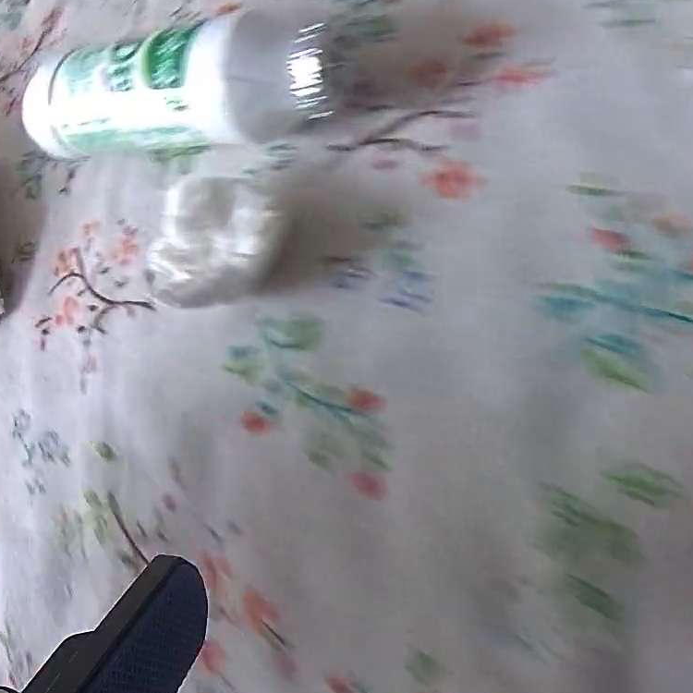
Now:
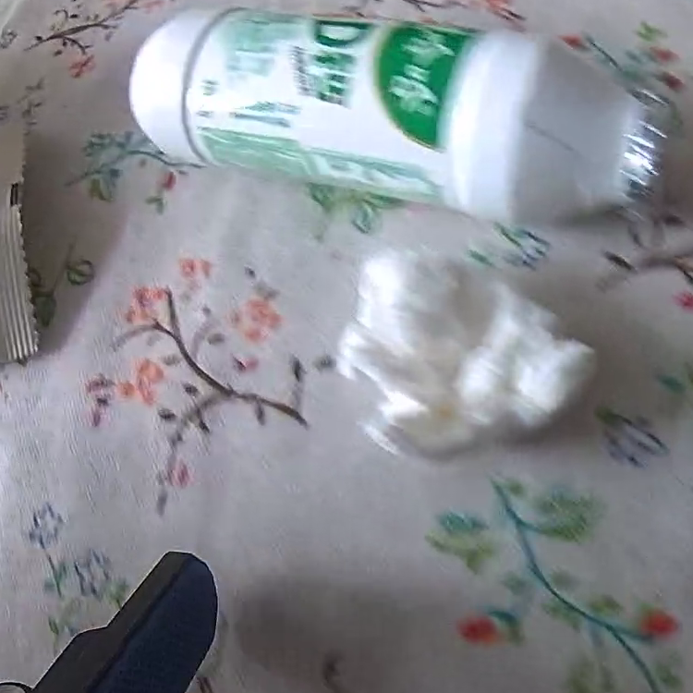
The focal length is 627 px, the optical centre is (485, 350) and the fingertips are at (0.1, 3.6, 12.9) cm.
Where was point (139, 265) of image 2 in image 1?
[59, 236]
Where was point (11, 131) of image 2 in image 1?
out of view
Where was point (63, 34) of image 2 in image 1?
out of view
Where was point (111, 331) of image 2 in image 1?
[46, 284]
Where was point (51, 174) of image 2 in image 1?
out of view
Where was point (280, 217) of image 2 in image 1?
[136, 179]
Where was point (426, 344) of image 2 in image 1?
[193, 238]
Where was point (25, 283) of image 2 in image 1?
out of view
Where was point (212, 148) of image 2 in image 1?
[80, 147]
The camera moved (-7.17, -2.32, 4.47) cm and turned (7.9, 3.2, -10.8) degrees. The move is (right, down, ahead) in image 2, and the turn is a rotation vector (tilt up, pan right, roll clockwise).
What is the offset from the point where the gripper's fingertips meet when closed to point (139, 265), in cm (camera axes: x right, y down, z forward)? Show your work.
Match in image 1: (59, 236)
Lens distortion: too large to triangulate
Depth ~ 14.3 cm
Right of the camera ~ -8.9 cm
Down from the camera ~ -2.2 cm
From the fingertips = (right, down, depth) - fingertips = (-8.9, -2.2, 14.3) - (0.1, 3.6, 12.9) = (-9.0, -5.8, 1.4) cm
Between the fingers? no
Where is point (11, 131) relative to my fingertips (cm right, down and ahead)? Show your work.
Match in image 1: out of view, so can't triangulate
Depth ~ 15.5 cm
Right of the camera ~ -15.8 cm
Down from the camera ~ -7.3 cm
From the fingertips = (right, down, depth) - fingertips = (-15.8, -7.3, 15.5) - (0.1, 3.6, 12.9) = (-15.9, -10.9, 2.6) cm
Between the fingers? no
